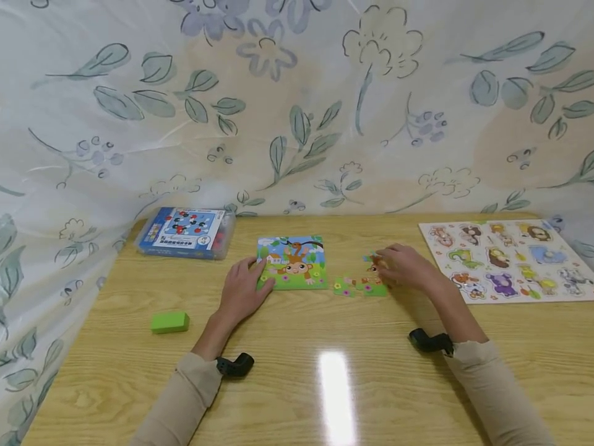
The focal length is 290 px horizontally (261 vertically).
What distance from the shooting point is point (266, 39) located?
0.437 metres

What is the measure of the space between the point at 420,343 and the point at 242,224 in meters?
0.467

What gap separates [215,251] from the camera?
24.43 inches

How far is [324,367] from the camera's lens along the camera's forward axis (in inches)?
19.01

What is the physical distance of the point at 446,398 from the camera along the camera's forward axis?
0.453 meters

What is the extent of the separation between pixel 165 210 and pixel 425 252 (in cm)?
61.1

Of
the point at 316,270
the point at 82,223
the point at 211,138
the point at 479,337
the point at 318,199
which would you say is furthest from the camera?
the point at 318,199

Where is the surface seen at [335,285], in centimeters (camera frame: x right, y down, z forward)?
(7.8, 14.1, 59.1)

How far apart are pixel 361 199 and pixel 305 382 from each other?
437 mm

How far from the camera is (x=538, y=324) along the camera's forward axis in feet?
1.783

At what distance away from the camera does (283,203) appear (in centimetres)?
70.3

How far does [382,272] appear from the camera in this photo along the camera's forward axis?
0.589m

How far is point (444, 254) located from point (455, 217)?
0.153 meters

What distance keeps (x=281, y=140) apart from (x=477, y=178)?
446 millimetres

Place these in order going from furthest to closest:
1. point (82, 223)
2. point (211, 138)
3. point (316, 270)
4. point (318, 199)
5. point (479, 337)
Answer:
point (318, 199)
point (316, 270)
point (211, 138)
point (82, 223)
point (479, 337)

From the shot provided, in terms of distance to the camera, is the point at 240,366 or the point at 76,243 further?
the point at 76,243

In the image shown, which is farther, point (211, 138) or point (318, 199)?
point (318, 199)

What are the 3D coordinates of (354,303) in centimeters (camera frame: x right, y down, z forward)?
(11.1, 17.1, 56.3)

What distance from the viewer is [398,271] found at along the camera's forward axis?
21.58 inches

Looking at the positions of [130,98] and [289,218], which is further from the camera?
[289,218]

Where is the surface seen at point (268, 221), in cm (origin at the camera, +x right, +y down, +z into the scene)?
(-7.3, -0.4, 73.2)

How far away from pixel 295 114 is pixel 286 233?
30.6cm

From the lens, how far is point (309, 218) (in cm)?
73.0
